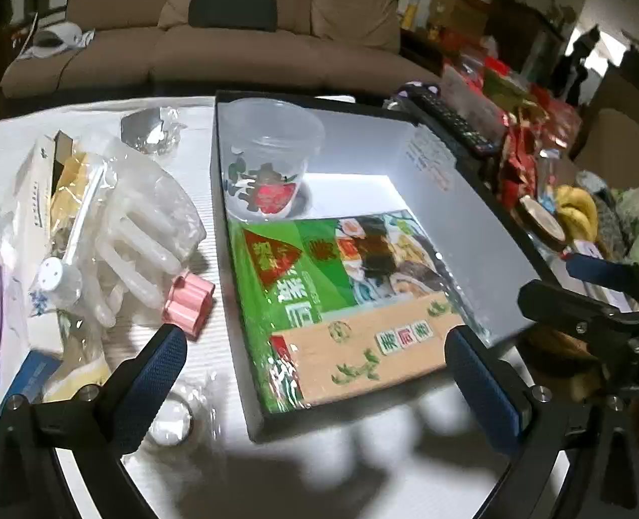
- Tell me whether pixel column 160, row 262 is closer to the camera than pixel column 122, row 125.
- Yes
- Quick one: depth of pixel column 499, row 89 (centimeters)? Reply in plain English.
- Close to 48.0 cm.
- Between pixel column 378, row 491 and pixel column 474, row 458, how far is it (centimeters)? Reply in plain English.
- It comes to 10.5 cm.
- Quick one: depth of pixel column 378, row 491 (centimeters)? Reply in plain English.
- It's 19.9 cm away.
